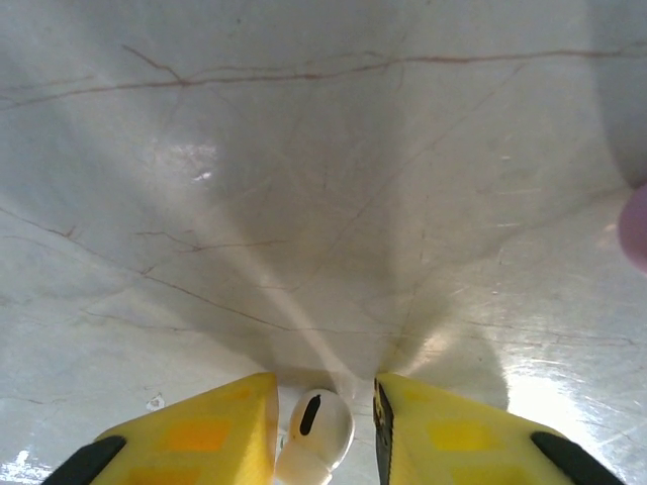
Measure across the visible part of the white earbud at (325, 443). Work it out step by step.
Real size ~ 1.5 cm
Endpoints: (288, 431), (347, 451)
Size in the image = sqrt((347 - 288)**2 + (451 - 431)**2) = 62 px
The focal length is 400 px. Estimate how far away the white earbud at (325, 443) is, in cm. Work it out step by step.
Distance from the camera = focal length * real size / size in the image = 400 * 1.5 / 62 = 9.7 cm
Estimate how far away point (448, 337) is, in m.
0.079
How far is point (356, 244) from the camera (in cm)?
6.6
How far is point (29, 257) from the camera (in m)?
0.076
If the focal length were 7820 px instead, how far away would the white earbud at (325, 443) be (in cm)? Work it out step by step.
Distance from the camera = focal length * real size / size in the image = 7820 * 1.5 / 62 = 189.2 cm
